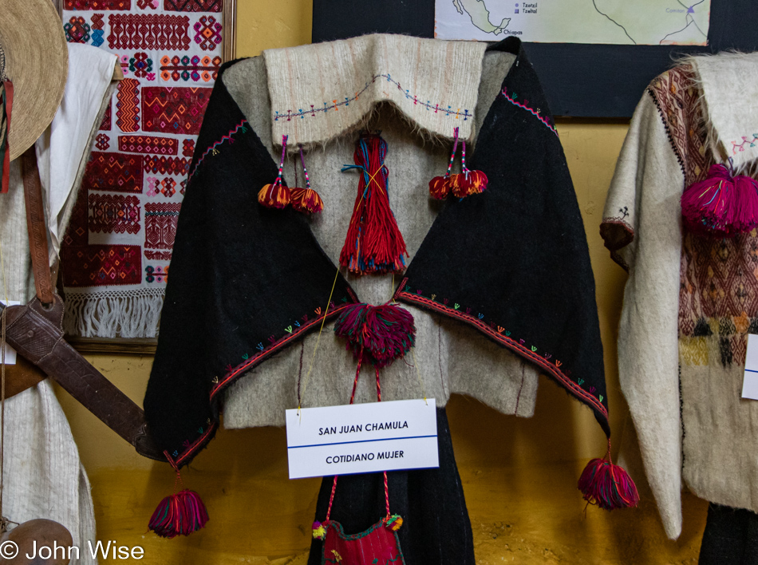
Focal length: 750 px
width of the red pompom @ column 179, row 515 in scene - 0.12 m.
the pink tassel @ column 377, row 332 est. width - 0.14 m.
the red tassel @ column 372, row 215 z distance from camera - 1.38 m.
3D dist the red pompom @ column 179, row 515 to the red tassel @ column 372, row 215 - 0.68 m.
